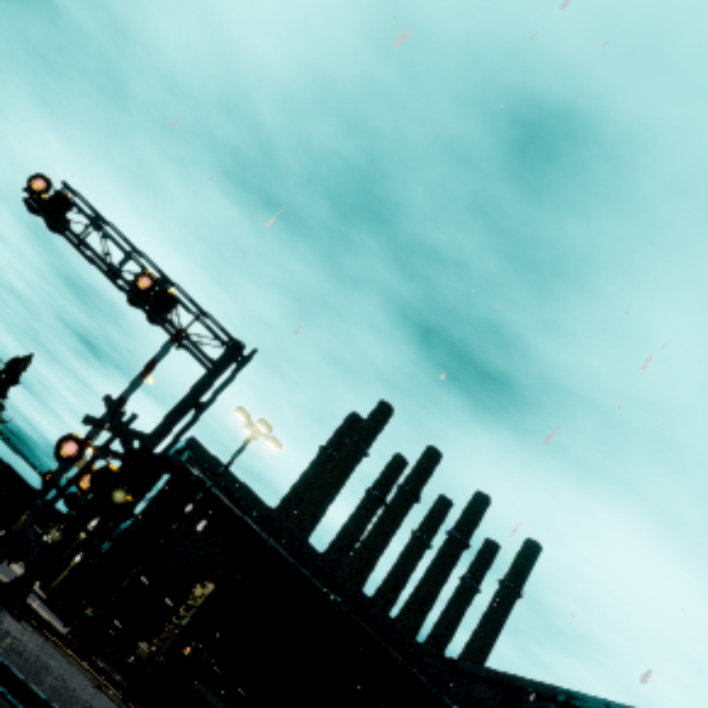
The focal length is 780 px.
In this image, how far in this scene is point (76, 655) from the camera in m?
24.7

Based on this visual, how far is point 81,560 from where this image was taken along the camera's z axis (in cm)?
5267

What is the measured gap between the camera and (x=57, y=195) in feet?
72.6

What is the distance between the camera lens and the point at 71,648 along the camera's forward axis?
2686cm

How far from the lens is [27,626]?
2171cm

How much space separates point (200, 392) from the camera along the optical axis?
2342 cm

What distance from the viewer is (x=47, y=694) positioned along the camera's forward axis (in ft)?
43.2
